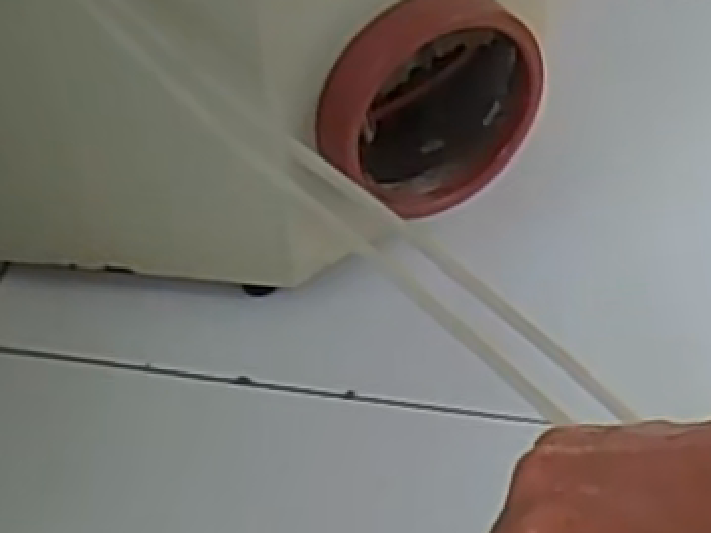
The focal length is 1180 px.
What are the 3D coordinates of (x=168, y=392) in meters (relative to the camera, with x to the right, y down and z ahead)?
(-0.092, 0.063, 0.604)

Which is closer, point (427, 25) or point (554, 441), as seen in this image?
point (554, 441)

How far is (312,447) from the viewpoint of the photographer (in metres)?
0.590

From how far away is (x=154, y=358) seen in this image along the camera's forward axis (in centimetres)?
61.3

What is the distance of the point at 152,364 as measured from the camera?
612mm

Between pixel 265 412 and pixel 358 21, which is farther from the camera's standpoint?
pixel 265 412

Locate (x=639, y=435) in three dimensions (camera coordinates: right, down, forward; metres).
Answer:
(0.097, 0.058, 0.396)

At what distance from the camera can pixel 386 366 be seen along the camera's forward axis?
0.590 m

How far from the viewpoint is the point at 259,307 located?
0.625m

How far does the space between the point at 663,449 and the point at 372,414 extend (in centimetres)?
22.0

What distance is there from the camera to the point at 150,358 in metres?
0.614

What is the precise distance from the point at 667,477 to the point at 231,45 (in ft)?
0.890

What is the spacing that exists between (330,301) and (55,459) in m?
0.153

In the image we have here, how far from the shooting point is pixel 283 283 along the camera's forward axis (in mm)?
623

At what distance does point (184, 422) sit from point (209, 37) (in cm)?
19.5

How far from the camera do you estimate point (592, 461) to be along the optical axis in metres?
0.383

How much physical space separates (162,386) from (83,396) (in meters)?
0.040

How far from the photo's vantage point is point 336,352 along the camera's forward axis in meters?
0.599

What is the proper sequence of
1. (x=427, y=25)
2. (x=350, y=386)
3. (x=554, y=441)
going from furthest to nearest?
(x=350, y=386) > (x=427, y=25) > (x=554, y=441)

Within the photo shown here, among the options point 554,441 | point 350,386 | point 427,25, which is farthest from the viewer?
point 350,386

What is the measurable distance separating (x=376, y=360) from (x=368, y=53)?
155 millimetres

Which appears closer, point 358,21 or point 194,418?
point 358,21

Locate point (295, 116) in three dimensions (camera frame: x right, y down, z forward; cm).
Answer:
(-2.7, -7.1, 56.2)
